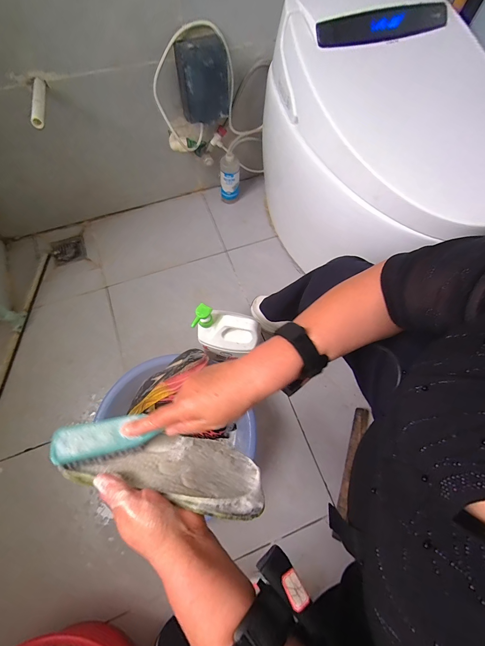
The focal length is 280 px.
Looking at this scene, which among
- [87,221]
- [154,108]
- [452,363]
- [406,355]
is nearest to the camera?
[452,363]

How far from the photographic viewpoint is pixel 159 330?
85.4 cm

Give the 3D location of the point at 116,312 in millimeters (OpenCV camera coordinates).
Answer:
(-377, -30, 847)

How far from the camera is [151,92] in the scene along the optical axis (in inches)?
26.19

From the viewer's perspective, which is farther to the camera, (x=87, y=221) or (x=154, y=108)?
(x=87, y=221)

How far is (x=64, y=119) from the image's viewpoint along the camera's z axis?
0.69 m

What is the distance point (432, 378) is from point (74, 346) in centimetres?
84.7

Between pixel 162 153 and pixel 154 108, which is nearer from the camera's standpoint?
pixel 154 108

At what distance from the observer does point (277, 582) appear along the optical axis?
0.27m

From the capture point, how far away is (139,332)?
0.84 meters

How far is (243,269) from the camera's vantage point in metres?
0.92

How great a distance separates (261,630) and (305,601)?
53 millimetres

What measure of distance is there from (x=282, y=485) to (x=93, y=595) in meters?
0.47

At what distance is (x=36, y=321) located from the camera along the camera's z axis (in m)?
0.82

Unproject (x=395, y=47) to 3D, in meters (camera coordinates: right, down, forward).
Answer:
(0.302, -0.543, 0.559)

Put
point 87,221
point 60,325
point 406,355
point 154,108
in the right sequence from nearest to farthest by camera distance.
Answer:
1. point 406,355
2. point 154,108
3. point 60,325
4. point 87,221

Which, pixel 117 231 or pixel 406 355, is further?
pixel 117 231

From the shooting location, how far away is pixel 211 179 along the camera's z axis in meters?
0.99

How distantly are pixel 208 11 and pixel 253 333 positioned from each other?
0.81 m

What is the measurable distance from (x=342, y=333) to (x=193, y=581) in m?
0.27

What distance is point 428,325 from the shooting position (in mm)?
266

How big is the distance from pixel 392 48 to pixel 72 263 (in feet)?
3.23

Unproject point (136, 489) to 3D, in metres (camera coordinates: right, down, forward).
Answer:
(-0.112, 0.175, 0.298)
